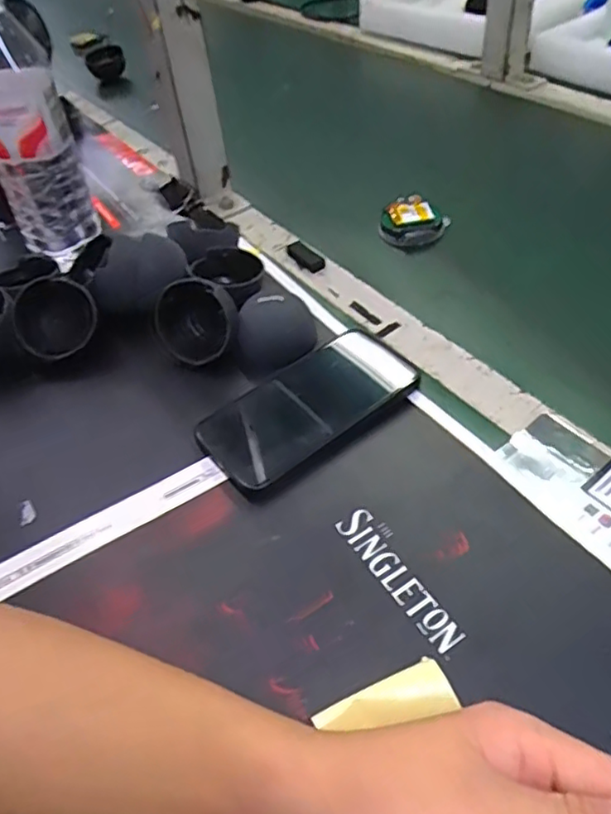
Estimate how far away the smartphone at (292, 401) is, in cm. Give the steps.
Opposite edges: (217, 466), (391, 348)
Real size across the view ≈ 14.3 cm
Apparent size = √((391 - 217)² + (466 - 348)²) = 210 px
Focal length ≈ 620 px
Distance from the camera = focal length × real size / apparent size = 620 × 14.3 / 210 = 42.2 cm
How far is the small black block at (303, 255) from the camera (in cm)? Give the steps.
Opposite edges: (287, 245), (322, 270)
Real size across the view ≈ 3.8 cm
Apparent size = √((322 - 287)² + (270 - 245)²) = 43 px
Distance from the camera = focal length × real size / apparent size = 620 × 3.8 / 43 = 54.8 cm
